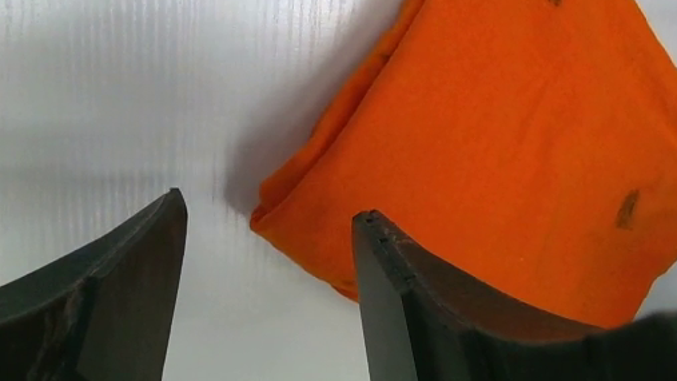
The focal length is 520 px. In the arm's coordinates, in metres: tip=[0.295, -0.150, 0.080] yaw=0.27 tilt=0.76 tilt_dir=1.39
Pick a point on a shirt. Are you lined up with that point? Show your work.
Shirt: pixel (509, 110)
Going straight down, the gripper lands at: (202, 163)
Error right in the picture ≈ 0.141 m
Error up in the picture ≈ 0.016 m
Picture right, in the arm's axes = (cos(yaw), sin(yaw)) = (cos(0.27), sin(0.27)) = (0.964, 0.267)
Picture up, in the arm's axes = (-sin(yaw), cos(yaw)) = (-0.267, 0.964)
Move = error right × picture right + error up × picture up = 0.141 × (0.964, 0.267) + 0.016 × (-0.267, 0.964) = (0.132, 0.053) m
Goal = tip + move = (0.295, -0.150) + (0.132, 0.053) = (0.427, -0.097) m
Length of the move = √(0.132² + 0.053²) = 0.142 m
Lined up (within 0.02 m)? 0.142 ≥ 0.02, so no
